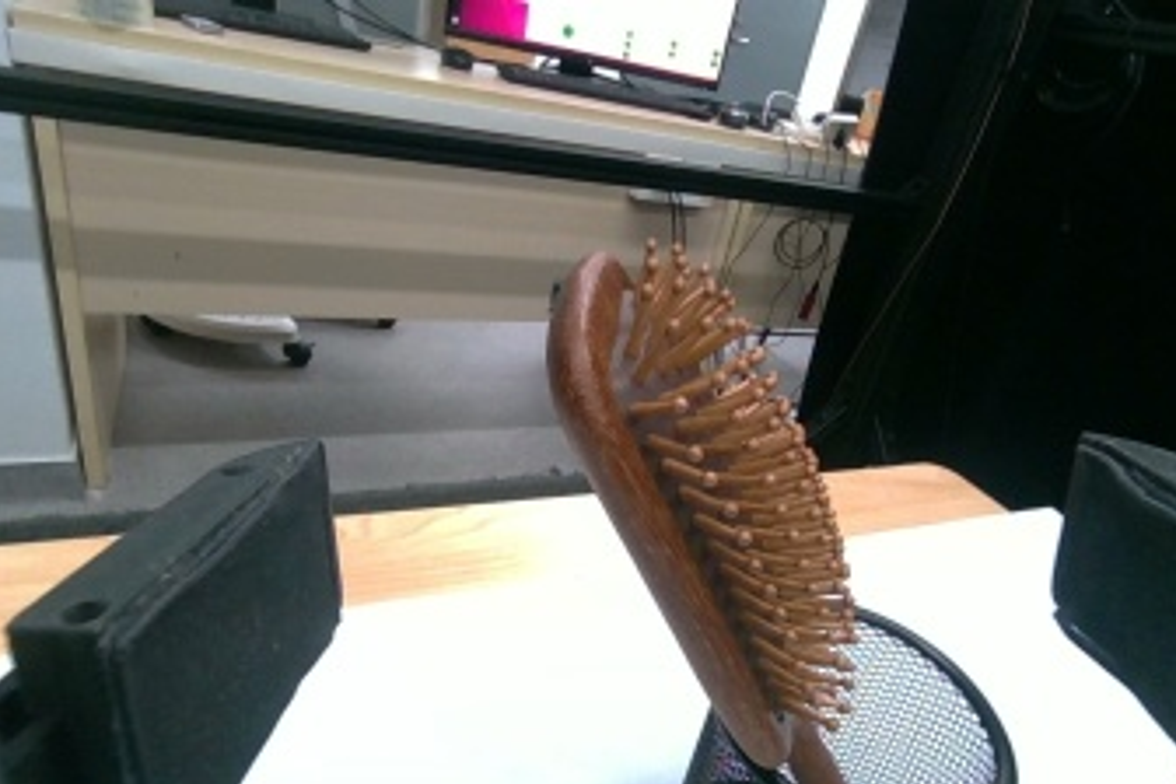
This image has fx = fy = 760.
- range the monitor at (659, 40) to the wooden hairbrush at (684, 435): 169.4cm
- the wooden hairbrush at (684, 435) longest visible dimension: 12.1cm
